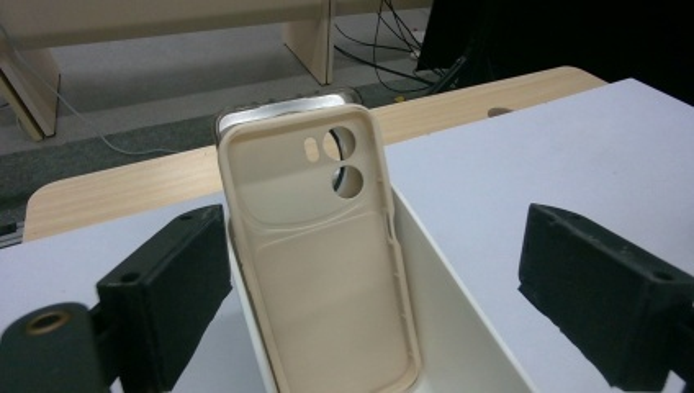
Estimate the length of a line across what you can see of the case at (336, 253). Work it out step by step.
Physical span ≈ 8.6 cm
Edge pixels: (241, 270), (399, 243)
Span in pixels = √((399 - 241)² + (270 - 243)²) = 160 px
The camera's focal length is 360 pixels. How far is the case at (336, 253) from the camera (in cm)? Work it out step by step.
Depth = focal length · physical span / span in pixels = 360 · 8.6 / 160 = 19.4 cm
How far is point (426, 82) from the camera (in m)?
1.779
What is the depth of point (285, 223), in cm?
18.2
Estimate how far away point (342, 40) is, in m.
2.116
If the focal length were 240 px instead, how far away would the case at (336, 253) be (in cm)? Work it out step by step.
Depth = focal length · physical span / span in pixels = 240 · 8.6 / 160 = 12.9 cm
